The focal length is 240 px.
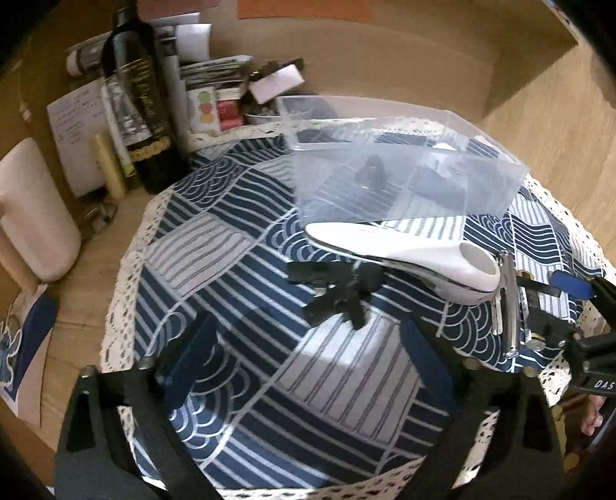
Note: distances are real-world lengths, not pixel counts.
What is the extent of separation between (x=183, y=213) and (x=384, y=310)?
0.193 metres

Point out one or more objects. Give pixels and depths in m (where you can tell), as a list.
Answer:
- dark bottle (142, 96): 0.155 m
- blue patterned cloth (239, 292): 0.149 m
- clear plastic box (404, 169)
- pale mug (30, 215)

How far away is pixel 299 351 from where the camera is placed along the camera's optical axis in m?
0.125

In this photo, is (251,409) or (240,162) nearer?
(251,409)

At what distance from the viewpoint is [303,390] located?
0.357 ft

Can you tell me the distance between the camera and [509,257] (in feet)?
0.522

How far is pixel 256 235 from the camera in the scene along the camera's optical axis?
183 millimetres

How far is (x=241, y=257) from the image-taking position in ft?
0.554

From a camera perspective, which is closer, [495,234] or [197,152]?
[495,234]

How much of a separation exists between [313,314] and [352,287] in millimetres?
31

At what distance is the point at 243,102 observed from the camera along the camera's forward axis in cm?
27.4

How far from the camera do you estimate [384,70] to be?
0.319 meters

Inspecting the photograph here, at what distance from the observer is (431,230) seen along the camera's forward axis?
19.4 cm

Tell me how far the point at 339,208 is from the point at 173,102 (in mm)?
240

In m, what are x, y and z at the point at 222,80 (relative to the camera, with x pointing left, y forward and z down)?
(0.105, 0.224, -0.208)

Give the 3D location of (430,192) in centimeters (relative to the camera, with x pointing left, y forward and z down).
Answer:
(-10.5, 17.8, -4.8)

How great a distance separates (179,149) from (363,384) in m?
0.304

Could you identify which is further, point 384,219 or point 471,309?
point 384,219
